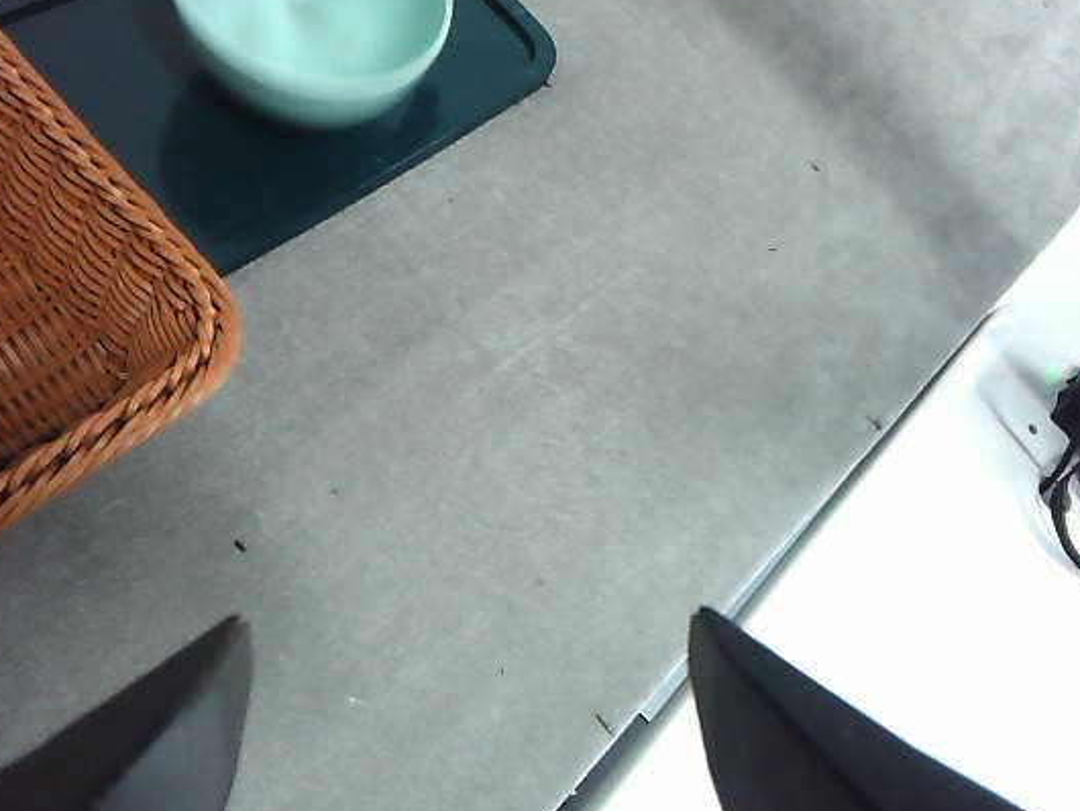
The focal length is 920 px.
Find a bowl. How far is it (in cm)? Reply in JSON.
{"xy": [310, 11], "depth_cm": 45.0}
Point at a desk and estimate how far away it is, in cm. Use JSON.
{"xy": [479, 377], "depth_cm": 41.5}
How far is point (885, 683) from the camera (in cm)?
41.2
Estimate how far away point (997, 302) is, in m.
0.54
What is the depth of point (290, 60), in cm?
44.8
